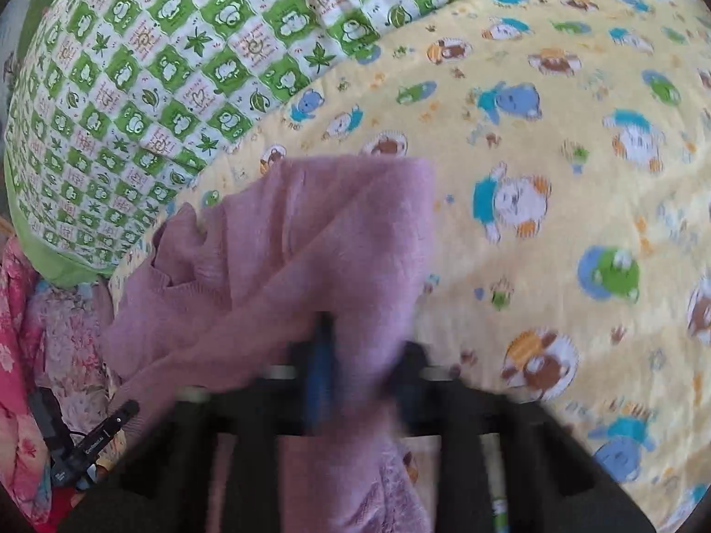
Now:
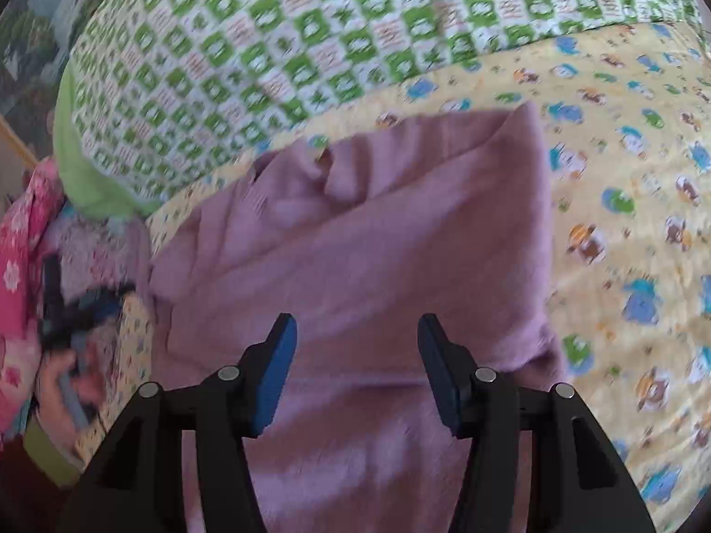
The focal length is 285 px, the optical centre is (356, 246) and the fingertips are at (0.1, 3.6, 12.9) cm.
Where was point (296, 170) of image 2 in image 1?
[176, 251]
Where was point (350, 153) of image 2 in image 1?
[217, 226]
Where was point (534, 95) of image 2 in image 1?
[457, 79]
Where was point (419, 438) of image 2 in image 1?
out of view
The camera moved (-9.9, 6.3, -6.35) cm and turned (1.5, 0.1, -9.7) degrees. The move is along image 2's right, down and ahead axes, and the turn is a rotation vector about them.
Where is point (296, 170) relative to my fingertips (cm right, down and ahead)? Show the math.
Same point in image 1: (176, 251)
Lens distortion: too large to triangulate
Estimated depth ≈ 28.4 cm
Right of the camera ≈ -6.1 cm
Down from the camera ≈ -7.9 cm
Offset = (right, down, depth) - fingertips = (-6.1, -7.9, 28.4) - (0.1, 3.6, 12.9) = (-6.2, -11.5, 15.5) cm
Between the fingers? no
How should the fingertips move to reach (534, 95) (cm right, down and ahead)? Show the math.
Same point in image 1: (457, 79)
Lens distortion: too large to triangulate
Estimated depth ≈ 20.9 cm
Right of the camera ≈ 17.5 cm
Down from the camera ≈ -14.8 cm
Offset = (right, down, depth) - fingertips = (17.5, -14.8, 20.9) - (0.1, 3.6, 12.9) = (17.4, -18.4, 8.0) cm
Between the fingers? no
